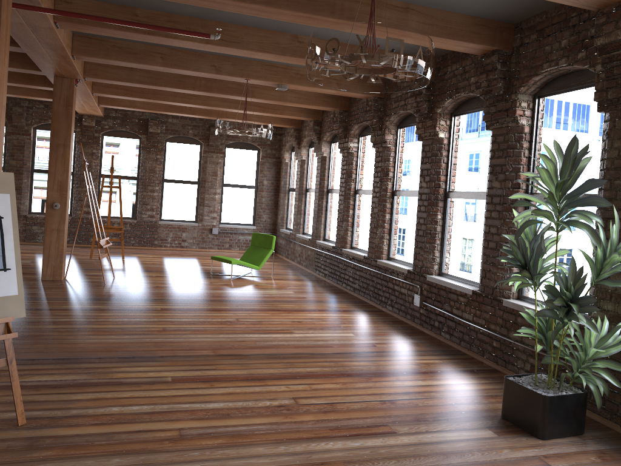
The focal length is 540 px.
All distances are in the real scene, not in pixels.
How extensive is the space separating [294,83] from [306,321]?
3.34m

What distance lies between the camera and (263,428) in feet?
11.7

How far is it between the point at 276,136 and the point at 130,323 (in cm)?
870

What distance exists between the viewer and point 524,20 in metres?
5.16

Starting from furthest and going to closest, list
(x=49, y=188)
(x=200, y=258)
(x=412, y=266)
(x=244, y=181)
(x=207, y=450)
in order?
(x=244, y=181)
(x=200, y=258)
(x=49, y=188)
(x=412, y=266)
(x=207, y=450)

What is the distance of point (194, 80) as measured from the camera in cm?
867

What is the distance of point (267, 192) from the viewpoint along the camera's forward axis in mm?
14066

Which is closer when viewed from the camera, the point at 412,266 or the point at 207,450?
the point at 207,450

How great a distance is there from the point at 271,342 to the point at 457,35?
358cm

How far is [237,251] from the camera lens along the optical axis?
546 inches

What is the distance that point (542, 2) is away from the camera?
15.4 ft

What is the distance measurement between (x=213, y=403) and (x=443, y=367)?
7.78ft

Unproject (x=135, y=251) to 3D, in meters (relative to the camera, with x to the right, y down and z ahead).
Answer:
(-4.07, 1.01, 12.49)

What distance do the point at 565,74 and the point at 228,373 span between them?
400 centimetres

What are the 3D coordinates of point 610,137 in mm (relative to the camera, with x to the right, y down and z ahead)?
(2327, -548, 4168)

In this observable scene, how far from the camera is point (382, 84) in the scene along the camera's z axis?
12.4ft

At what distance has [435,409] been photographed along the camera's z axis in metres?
4.10

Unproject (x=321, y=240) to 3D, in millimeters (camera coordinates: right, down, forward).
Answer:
(227, 656, 10869)

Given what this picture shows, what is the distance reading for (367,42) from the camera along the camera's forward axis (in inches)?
119

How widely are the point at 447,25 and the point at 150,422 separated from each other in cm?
420

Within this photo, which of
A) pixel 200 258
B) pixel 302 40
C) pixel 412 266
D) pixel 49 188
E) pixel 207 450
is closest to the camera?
pixel 207 450

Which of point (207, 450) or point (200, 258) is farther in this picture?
point (200, 258)

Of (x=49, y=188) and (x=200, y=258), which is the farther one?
(x=200, y=258)
